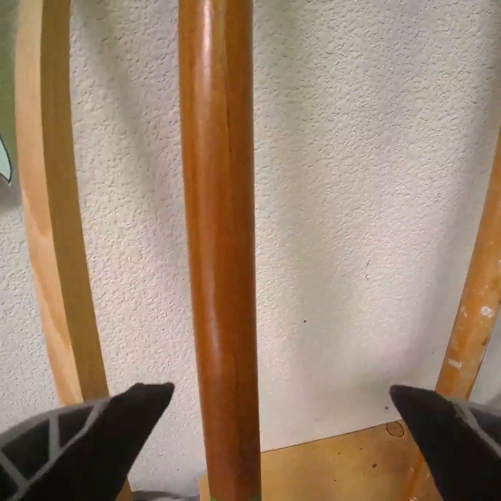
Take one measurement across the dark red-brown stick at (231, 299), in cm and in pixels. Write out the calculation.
Physical size ≈ 2.9 cm
Edge pixels: (192, 300), (255, 299)
Size in the image = √((255 - 192)² + (300 - 299)²) = 63 px
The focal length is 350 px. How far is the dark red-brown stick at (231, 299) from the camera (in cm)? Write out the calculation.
Depth = focal length × physical size / size in the image = 350 × 2.9 / 63 = 16.1 cm
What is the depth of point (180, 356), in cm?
35.0
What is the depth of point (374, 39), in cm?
21.5
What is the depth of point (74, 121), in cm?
20.3
